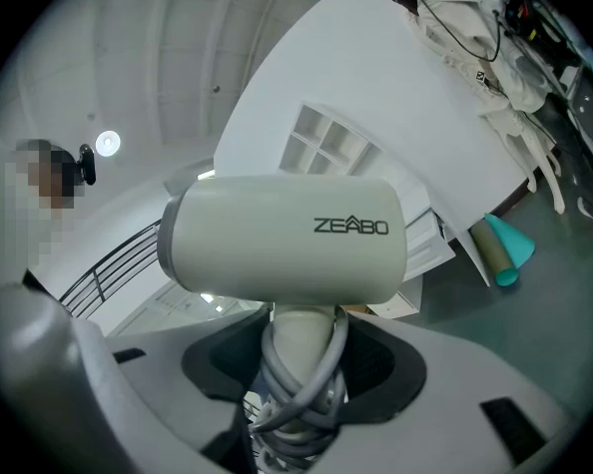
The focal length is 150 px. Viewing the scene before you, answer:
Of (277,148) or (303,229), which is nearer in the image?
(303,229)

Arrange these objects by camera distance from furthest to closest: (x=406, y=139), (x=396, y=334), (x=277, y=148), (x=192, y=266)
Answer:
1. (x=277, y=148)
2. (x=406, y=139)
3. (x=192, y=266)
4. (x=396, y=334)

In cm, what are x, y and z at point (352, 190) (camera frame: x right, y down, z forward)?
(3.4, -2.8, 8.5)

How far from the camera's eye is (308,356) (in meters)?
0.082

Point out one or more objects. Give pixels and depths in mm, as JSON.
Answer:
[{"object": "hair dryer", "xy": [282, 240], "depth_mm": 79}]

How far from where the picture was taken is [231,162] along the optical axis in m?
2.421

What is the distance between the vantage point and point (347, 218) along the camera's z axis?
79 millimetres

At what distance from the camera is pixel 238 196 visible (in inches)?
3.34

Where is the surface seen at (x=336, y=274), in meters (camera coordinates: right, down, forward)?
(0.022, 0.021, 0.080)

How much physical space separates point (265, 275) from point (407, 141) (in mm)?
1417

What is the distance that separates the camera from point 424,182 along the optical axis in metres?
0.953

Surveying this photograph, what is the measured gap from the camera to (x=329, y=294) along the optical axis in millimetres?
87

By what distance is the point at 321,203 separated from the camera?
8.2cm

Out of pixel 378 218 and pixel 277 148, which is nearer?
pixel 378 218

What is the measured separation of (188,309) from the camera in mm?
2935

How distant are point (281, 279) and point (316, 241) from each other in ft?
0.097

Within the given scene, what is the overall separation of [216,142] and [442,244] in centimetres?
558.5

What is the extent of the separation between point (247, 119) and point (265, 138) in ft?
1.483
